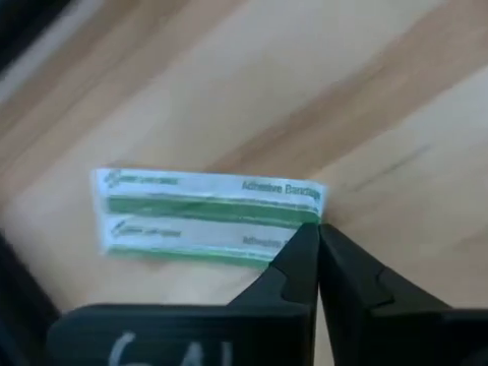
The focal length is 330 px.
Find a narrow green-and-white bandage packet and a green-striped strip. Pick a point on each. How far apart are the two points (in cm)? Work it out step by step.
Narrow green-and-white bandage packet: at (225, 218), depth ~ 9.9 cm
Green-striped strip: at (153, 207), depth ~ 10.3 cm
Offset across the image ~ 2.4 cm
Depth offset = 10.3 - 9.9 = 0.4 cm
Straight-line distance = sqrt(offset across the image**2 + depth offset**2) = sqrt(2.4**2 + 0.4**2) = 2.4 cm
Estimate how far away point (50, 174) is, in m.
0.10
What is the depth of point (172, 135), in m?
0.09
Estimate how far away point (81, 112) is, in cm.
9.7
